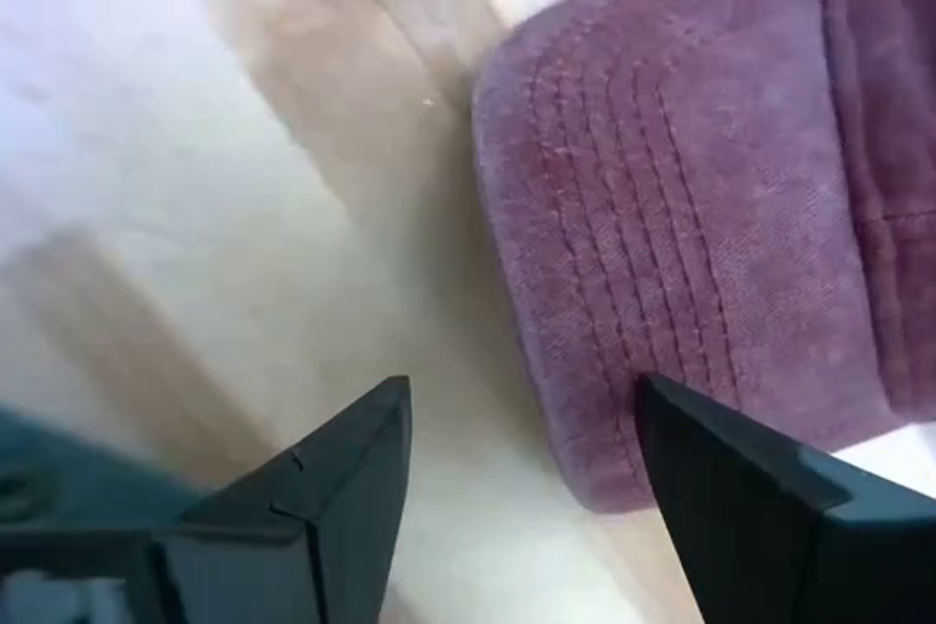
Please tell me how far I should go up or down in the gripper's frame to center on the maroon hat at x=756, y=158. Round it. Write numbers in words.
Up by four centimetres.

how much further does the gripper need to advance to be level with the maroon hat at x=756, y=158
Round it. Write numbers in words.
Two centimetres.

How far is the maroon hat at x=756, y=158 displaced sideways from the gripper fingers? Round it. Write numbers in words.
Right by four centimetres.

